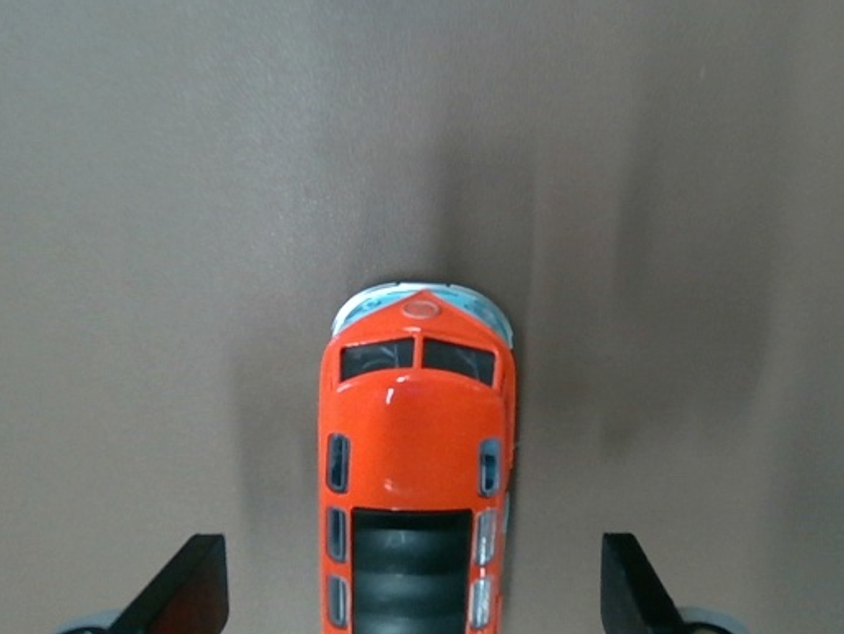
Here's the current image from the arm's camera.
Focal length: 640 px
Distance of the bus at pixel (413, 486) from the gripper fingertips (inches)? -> Roughly 1.2 in.
